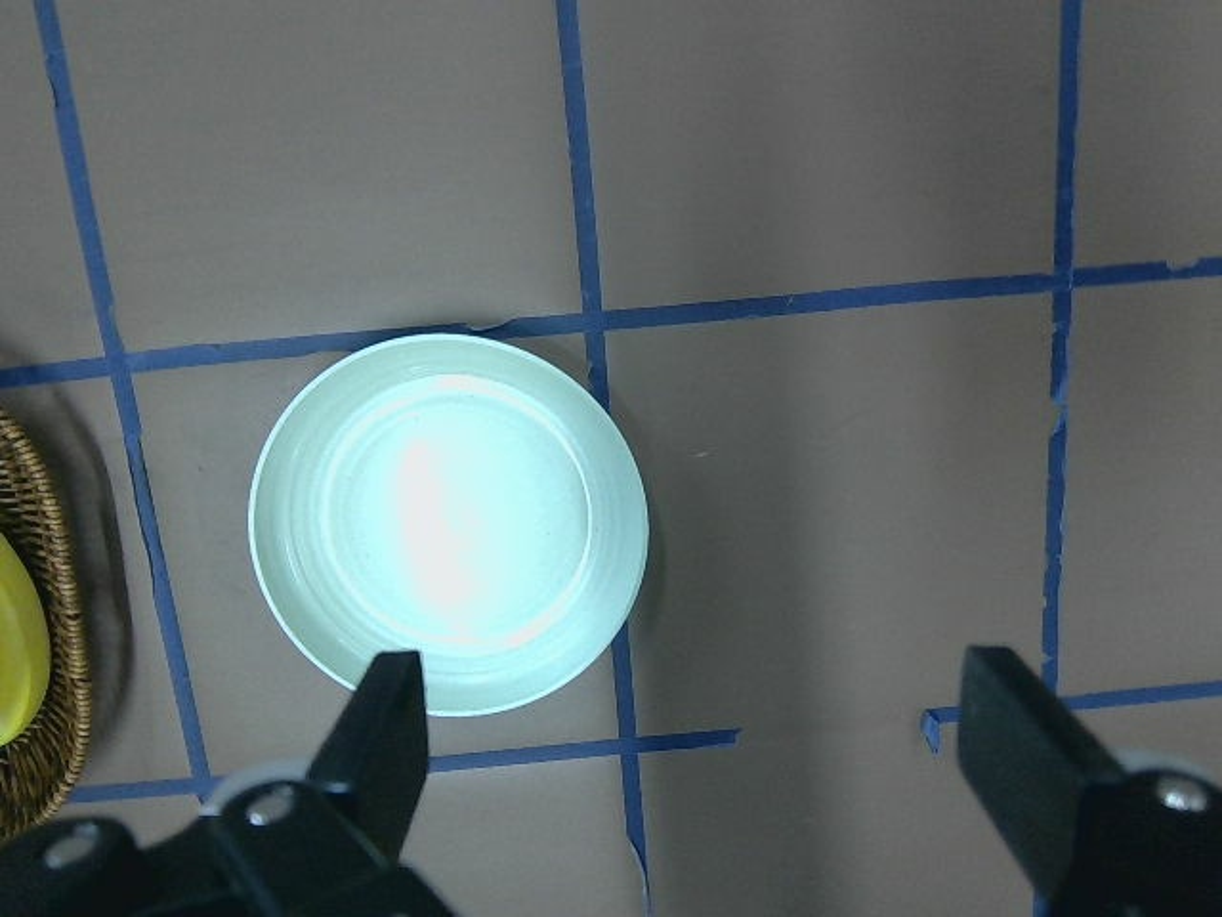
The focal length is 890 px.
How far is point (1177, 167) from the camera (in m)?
0.445
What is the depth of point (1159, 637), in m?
0.502
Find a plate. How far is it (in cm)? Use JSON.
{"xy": [447, 495], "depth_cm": 46.3}
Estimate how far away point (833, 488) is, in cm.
47.5
